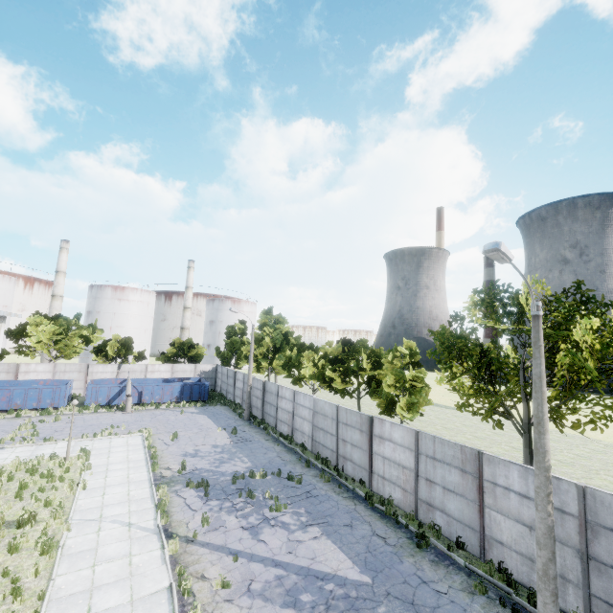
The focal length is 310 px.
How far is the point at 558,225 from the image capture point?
7356 centimetres

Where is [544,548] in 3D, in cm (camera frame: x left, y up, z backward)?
(-641, -652, -826)

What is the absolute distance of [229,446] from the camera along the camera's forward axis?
21.3 meters

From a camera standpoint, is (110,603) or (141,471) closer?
(110,603)

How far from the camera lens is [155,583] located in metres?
9.15

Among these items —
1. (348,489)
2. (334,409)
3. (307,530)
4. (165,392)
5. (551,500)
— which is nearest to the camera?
(551,500)

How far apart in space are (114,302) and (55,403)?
39.1m

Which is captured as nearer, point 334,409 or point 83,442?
point 334,409

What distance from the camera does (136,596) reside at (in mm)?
8734

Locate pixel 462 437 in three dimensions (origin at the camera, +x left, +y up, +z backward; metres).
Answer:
(-13.41, -11.26, -26.41)

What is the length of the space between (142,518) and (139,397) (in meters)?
22.5

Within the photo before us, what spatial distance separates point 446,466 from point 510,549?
294cm

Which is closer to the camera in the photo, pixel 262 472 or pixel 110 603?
pixel 110 603

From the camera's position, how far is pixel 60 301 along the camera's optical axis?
60062 millimetres

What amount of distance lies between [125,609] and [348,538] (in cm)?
743

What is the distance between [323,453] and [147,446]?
11.4m

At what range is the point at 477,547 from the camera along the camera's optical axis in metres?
11.1

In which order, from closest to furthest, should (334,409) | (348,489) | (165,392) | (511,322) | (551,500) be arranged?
(551,500)
(511,322)
(348,489)
(334,409)
(165,392)

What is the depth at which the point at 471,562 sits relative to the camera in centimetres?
1056

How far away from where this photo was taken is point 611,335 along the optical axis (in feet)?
42.5

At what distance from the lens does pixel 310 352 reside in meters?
27.9

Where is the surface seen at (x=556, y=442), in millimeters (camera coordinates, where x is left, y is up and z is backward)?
(-21311, -11613, -26078)

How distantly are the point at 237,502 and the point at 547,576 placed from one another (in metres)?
11.3
